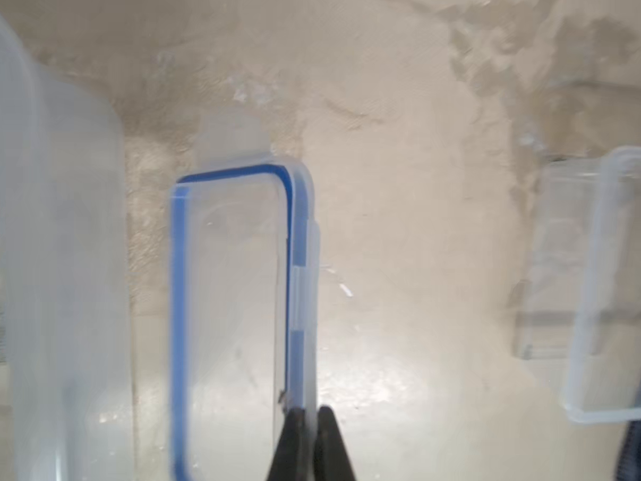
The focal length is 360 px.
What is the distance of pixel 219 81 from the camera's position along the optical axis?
15.8cm

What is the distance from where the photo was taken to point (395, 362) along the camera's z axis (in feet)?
0.703

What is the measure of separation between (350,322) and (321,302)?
0.83 inches

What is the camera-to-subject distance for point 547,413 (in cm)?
25.4

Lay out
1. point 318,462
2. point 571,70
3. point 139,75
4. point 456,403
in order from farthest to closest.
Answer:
point 456,403 → point 571,70 → point 139,75 → point 318,462

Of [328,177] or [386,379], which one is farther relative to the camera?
[386,379]

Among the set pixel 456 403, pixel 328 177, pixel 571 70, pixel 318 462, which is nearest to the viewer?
pixel 318 462

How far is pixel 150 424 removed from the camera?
0.607ft

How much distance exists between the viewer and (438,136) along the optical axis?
19.1 cm

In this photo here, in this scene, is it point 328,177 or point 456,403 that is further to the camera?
point 456,403

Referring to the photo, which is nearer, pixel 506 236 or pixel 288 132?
pixel 288 132

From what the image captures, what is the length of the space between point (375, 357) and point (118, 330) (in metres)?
0.136

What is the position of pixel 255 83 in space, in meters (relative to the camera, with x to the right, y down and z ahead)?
(-0.031, -0.069, 0.162)

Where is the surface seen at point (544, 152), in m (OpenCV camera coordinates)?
(0.131, -0.048, 0.209)

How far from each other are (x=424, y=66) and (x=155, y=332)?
185 millimetres

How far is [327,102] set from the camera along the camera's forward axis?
172 mm

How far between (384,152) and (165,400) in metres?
0.164

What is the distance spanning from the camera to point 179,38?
0.495 ft

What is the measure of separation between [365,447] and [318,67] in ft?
0.670

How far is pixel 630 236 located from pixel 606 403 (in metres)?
0.114

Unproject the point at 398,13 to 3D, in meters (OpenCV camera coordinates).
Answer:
(0.038, -0.105, 0.171)

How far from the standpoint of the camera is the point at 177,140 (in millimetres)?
159

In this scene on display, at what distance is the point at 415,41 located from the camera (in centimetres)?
17.7
